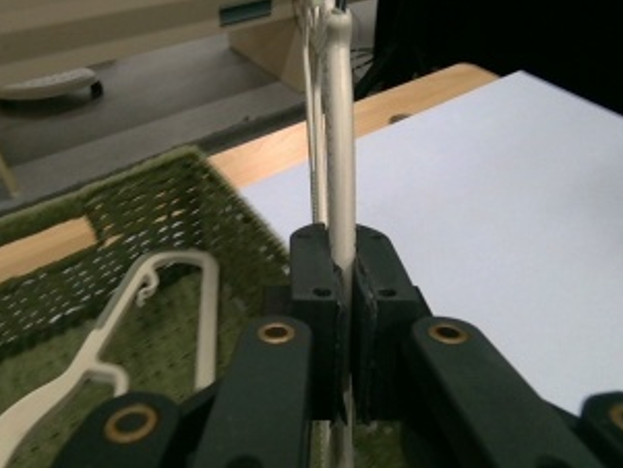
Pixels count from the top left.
The spot at pixel (x=468, y=79) to the spot at pixel (x=187, y=259), how far? I need it in millimeters. 597
The spot at pixel (x=83, y=63) to the spot at pixel (x=381, y=305), how far? I need it in millimeters. 1498
The spot at pixel (x=284, y=162) to the spot at pixel (x=265, y=98), how far? I need it in millimeters. 1384
Determine whether the spot at pixel (x=58, y=191) is positioned at a distance of less than 3000 millimetres from the camera. True or false? True.
How far does the spot at pixel (x=381, y=305) lie from the point of view of this shot? I need it in millimeters. 79
What distance separates the spot at pixel (x=284, y=162) from the camera? I need it in millimeters. 564
Which one is more distant from the lens: the spot at pixel (x=83, y=63) or the spot at pixel (x=187, y=259)? spot at pixel (x=83, y=63)
Less than 1000 millimetres between the lens and the spot at pixel (x=468, y=79)? True or false? True.
